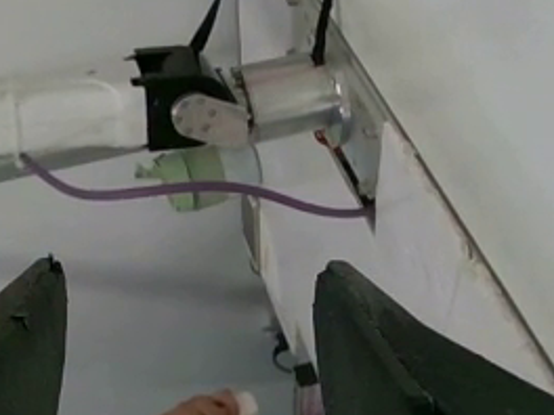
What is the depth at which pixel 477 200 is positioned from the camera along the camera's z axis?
1.620ft

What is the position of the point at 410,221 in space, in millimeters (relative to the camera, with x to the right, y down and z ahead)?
(93, 9, 592)

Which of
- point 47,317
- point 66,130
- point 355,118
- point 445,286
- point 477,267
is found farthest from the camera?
point 355,118

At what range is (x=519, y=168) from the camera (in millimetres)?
435

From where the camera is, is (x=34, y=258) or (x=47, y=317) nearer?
(x=47, y=317)

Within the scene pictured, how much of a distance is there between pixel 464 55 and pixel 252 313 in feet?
3.530

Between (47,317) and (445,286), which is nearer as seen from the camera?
(47,317)

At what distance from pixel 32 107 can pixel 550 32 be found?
14.50 inches

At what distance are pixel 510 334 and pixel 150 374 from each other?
1.121 meters

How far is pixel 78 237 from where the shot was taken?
1.246 meters

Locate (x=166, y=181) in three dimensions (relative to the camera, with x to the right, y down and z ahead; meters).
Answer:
(-0.138, -0.033, 1.023)

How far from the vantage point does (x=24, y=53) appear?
984mm

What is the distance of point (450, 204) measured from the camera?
53.3 centimetres

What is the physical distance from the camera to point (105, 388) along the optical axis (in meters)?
1.505

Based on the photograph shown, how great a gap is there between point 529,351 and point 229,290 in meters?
0.992

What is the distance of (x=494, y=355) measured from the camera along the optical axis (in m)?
0.513

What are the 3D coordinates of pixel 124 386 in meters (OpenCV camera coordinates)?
(-0.280, 0.328, 1.518)

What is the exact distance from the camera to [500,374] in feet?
0.309

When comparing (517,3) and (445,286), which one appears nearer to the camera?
(517,3)

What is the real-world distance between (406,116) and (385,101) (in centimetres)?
3.4

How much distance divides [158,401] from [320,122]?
1040 mm

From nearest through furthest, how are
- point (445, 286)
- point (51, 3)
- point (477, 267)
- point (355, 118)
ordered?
point (477, 267)
point (445, 286)
point (355, 118)
point (51, 3)

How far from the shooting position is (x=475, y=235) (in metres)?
0.509
